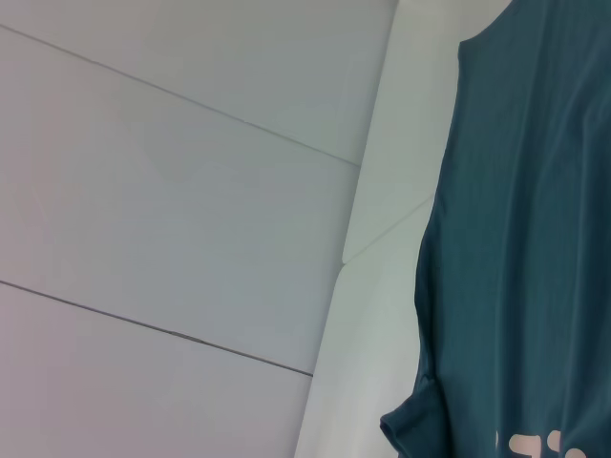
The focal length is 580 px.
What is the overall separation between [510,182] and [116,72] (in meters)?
0.74

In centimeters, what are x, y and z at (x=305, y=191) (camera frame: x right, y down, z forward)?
(-1.1, -7.2, 102.3)

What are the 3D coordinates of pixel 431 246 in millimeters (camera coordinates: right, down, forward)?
(126, 16, 605)

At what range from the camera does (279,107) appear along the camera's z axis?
1.06m

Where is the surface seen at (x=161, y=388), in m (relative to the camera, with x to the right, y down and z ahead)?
(-0.219, 0.230, 0.853)

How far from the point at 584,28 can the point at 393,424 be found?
36.5 centimetres

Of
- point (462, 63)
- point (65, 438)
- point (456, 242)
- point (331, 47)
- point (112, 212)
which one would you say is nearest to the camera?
point (456, 242)

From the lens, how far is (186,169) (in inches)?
38.43

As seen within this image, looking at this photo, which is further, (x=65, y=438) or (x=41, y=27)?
(x=41, y=27)

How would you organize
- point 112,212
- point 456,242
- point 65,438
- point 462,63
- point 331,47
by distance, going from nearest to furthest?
1. point 456,242
2. point 462,63
3. point 65,438
4. point 112,212
5. point 331,47

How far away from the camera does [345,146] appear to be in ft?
3.53

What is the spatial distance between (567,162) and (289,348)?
583mm

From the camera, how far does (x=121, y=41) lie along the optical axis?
1020mm

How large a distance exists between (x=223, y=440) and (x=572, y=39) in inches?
26.90

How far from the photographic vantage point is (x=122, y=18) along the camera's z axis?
103.4 cm

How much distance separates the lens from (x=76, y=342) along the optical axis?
846 mm

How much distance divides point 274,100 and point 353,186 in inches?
8.47

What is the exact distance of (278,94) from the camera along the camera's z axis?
1072 millimetres

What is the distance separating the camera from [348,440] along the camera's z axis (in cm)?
67.8

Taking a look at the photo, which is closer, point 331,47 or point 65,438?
point 65,438

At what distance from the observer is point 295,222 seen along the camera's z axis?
99.7cm

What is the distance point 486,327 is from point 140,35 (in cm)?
83.5

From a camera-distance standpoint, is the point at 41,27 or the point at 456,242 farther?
the point at 41,27
